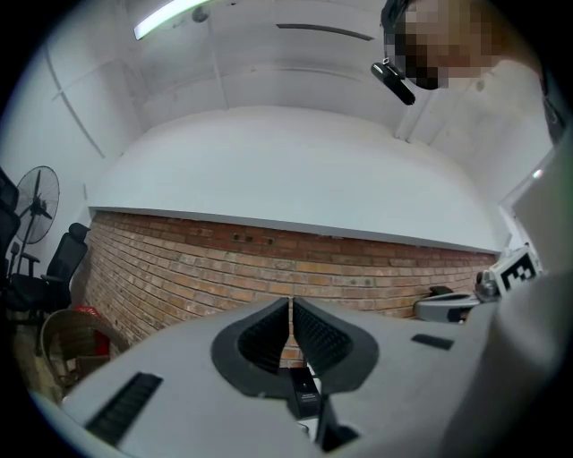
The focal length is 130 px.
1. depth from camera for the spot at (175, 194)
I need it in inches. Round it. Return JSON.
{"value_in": 27}
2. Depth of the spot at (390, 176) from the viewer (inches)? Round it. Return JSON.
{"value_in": 31}
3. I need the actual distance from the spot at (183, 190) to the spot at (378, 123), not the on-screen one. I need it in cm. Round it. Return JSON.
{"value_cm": 213}
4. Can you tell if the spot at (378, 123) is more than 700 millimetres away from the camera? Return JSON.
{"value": true}
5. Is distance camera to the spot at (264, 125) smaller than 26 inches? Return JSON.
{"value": false}
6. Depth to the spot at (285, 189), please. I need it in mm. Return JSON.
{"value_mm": 686}
